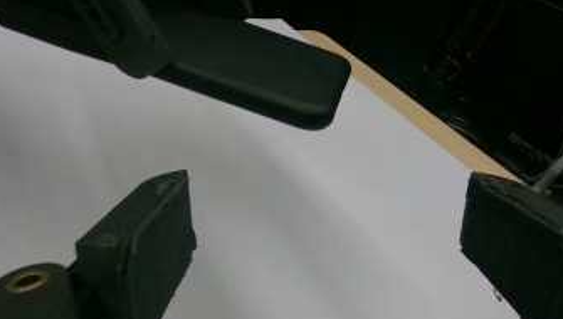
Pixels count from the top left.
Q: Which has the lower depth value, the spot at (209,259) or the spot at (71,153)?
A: spot at (209,259)
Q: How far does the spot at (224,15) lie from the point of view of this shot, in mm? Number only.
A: 214
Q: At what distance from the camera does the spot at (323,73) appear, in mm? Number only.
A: 176
